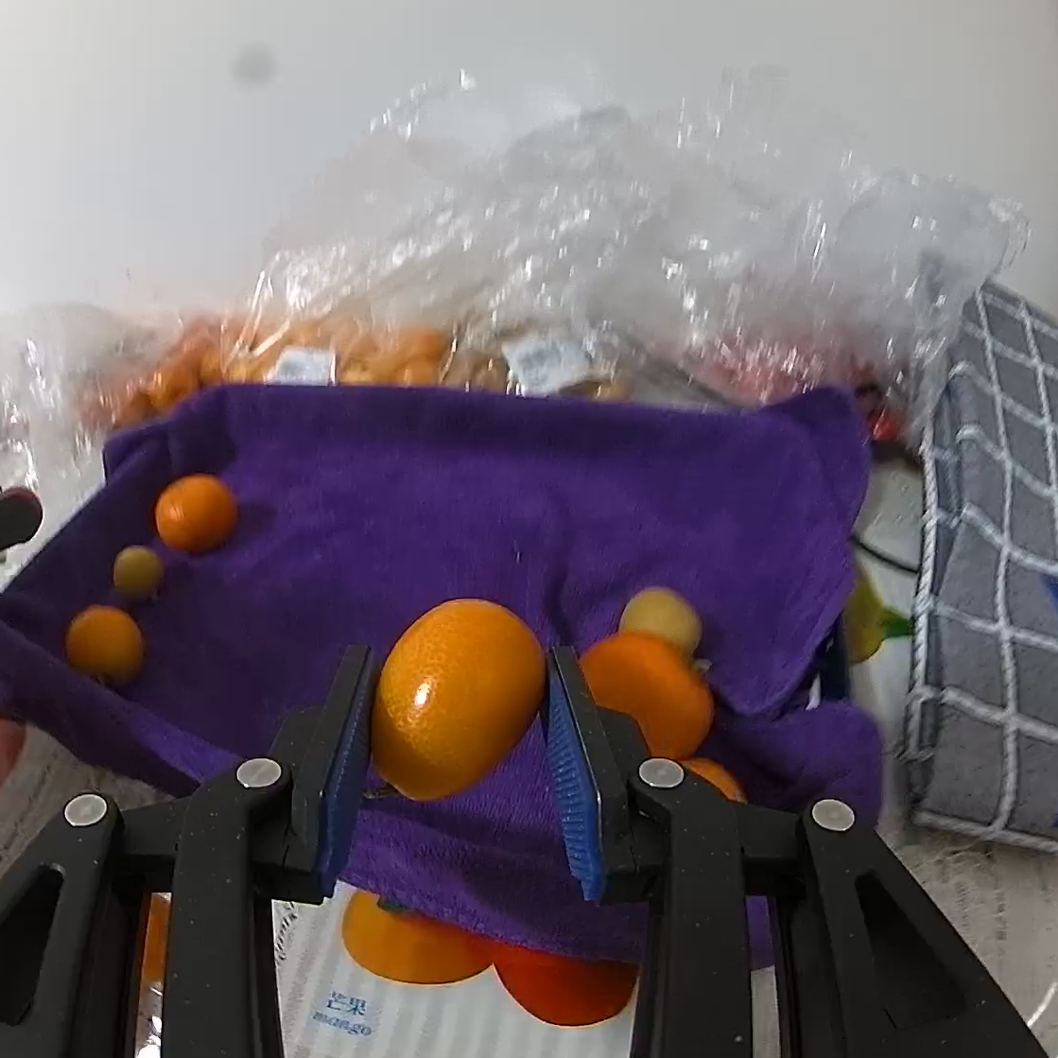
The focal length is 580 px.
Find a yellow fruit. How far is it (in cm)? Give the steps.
Pixel: (460, 684)
Endpoints: (392, 649), (511, 748)
Span in pixels = √((511 - 392)² + (748 - 649)²) = 155 px
True span ≈ 2.9 cm
Depth = focal length × true span / span in pixels = 580 × 2.9 / 155 = 10.9 cm
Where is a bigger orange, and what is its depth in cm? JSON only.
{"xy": [639, 675], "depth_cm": 14.3}
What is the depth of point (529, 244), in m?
0.330
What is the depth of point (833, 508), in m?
0.187
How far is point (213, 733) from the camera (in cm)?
18.5
